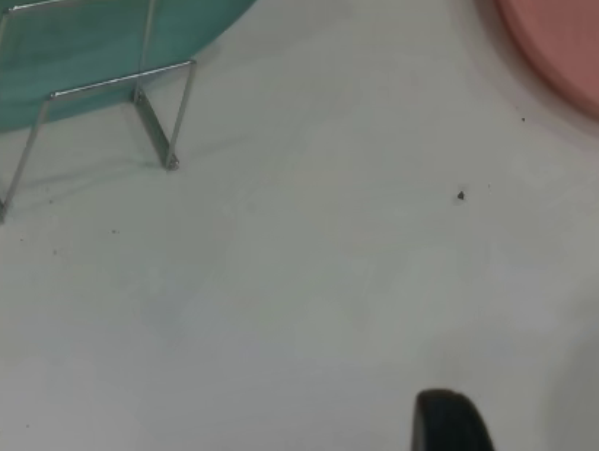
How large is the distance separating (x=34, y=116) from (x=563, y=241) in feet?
0.950

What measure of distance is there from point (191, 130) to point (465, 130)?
0.520ft

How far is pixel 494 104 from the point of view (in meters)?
0.519

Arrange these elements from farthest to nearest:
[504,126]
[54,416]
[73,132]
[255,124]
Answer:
1. [504,126]
2. [255,124]
3. [73,132]
4. [54,416]

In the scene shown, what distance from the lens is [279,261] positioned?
43.7 cm

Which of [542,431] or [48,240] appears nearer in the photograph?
[48,240]

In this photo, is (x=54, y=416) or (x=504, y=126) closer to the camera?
(x=54, y=416)

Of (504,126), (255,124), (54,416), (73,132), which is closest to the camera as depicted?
(54,416)

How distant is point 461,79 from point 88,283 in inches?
9.73

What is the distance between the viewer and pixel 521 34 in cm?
52.2

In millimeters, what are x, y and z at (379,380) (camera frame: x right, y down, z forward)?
(39, 75, 433)

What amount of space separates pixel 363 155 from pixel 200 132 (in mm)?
89

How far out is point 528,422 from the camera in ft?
1.490

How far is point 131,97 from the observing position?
1.439 ft

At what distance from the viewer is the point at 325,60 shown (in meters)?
0.490

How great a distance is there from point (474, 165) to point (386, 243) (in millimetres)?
76

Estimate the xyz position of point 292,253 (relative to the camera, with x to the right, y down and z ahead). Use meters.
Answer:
(-0.004, 0.014, 0.441)

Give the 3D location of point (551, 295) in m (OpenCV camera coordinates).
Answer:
(0.135, 0.038, 0.486)

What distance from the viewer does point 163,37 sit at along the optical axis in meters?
0.413

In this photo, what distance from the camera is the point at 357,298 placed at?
1.460ft

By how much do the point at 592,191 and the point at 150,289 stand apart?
26.6 centimetres

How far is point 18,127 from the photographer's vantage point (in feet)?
1.360

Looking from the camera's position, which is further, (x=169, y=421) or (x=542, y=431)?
(x=542, y=431)
